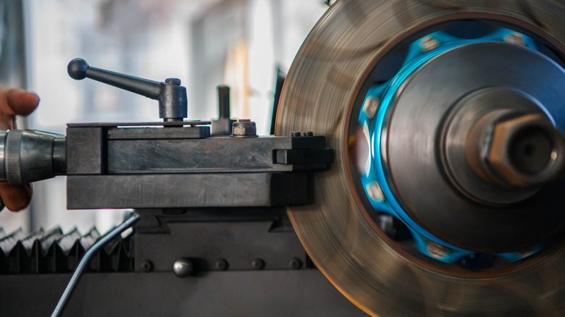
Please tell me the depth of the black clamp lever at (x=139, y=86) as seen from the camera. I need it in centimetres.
The depth is 55.8 centimetres.
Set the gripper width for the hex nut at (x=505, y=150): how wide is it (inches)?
That'd be about 1.9 inches.
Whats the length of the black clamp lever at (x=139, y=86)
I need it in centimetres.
10.6 centimetres or so.
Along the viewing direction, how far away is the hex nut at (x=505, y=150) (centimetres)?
43.6 centimetres from the camera.
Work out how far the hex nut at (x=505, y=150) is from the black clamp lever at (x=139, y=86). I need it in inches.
12.0 inches or so.
